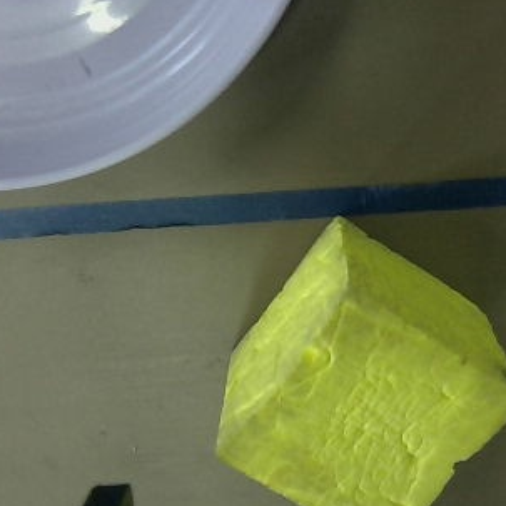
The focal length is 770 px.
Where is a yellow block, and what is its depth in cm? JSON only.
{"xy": [366, 404], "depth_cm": 20.1}
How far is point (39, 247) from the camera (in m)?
0.248
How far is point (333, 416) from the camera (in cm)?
20.2
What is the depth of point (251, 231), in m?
0.247
